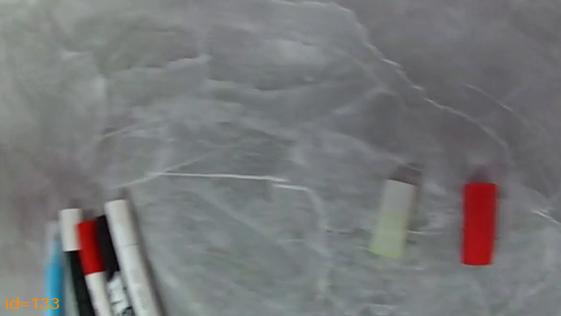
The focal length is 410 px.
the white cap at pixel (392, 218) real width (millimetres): 17
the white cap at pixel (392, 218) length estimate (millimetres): 39
